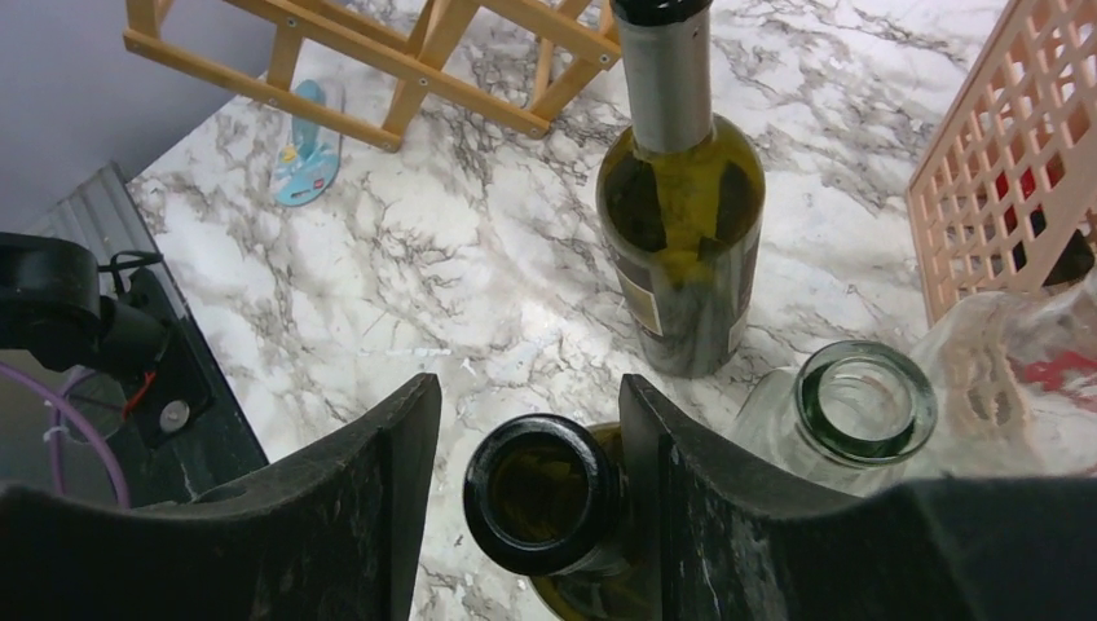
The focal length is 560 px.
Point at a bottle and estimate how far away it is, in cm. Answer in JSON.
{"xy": [679, 174], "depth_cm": 21.3}
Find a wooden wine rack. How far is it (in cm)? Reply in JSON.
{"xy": [421, 64], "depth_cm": 45.5}
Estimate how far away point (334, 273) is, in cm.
51.7
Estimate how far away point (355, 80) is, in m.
0.62
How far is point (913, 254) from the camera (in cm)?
39.1
